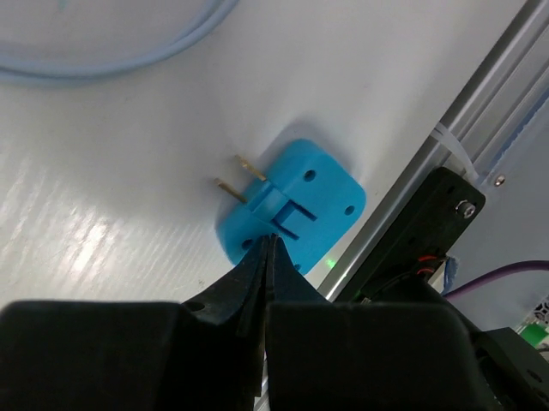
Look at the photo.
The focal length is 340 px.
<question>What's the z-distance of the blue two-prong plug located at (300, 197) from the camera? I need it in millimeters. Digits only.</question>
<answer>145</answer>
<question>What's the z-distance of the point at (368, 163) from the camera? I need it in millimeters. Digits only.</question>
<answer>179</answer>
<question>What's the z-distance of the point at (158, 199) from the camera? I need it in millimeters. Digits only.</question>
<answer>134</answer>
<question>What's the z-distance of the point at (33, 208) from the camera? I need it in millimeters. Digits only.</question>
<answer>114</answer>
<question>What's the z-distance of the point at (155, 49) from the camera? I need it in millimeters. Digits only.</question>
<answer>106</answer>
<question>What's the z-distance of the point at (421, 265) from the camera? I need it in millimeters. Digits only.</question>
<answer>240</answer>
